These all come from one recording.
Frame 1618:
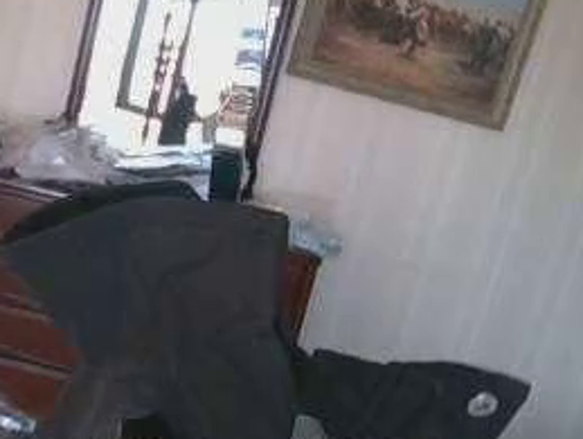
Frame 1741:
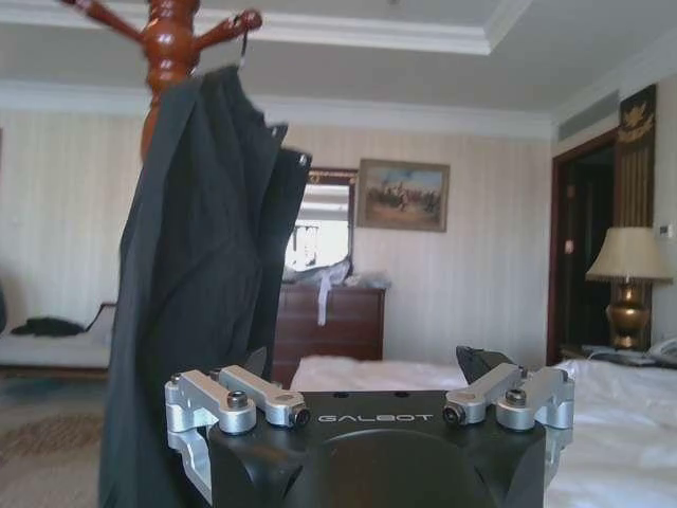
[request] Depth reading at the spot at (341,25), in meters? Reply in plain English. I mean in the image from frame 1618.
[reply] The spot at (341,25) has a depth from the camera of 3.24 m.
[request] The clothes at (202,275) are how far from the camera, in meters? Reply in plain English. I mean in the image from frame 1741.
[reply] The camera is separated from the clothes at (202,275) by 0.42 m.
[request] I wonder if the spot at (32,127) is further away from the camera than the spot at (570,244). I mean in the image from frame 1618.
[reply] No
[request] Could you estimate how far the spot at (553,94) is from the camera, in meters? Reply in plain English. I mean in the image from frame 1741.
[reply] Judging by eye, the spot at (553,94) is 3.46 m from the camera.
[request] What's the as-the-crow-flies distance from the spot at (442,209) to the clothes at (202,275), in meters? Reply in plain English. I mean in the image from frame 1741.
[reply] The spot at (442,209) and the clothes at (202,275) sit about 3.58 m from each other.
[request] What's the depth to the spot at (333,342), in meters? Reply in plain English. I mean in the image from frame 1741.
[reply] Along the camera's viewing axis, the spot at (333,342) is 3.23 m out.
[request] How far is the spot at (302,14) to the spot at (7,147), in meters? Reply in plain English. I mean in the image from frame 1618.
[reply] The spot at (302,14) and the spot at (7,147) are 1.15 m apart.
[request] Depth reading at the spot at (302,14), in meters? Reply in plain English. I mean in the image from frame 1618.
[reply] The picture puts the spot at (302,14) at a depth of 3.21 m.
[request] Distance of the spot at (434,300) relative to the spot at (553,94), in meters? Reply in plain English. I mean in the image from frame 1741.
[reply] Measured in 3D, the distance from the spot at (553,94) to the spot at (434,300) is 2.01 m.
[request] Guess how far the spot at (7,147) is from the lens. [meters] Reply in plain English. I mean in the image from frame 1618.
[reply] Judging by eye, the spot at (7,147) is 2.79 m from the camera.
